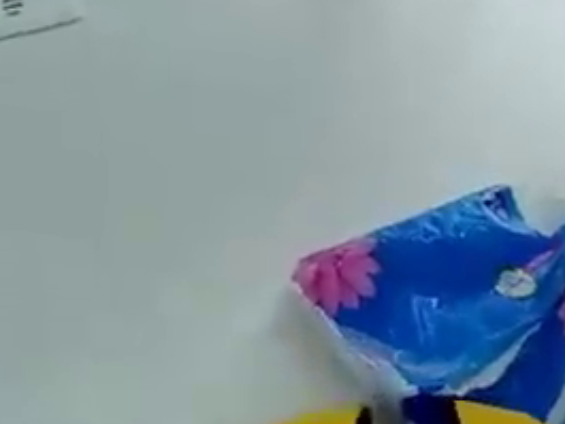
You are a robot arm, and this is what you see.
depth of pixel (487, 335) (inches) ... 5
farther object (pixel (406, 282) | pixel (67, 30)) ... pixel (67, 30)
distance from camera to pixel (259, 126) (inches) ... 8
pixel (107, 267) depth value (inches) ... 6
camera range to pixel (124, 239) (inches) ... 6
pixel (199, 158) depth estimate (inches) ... 7
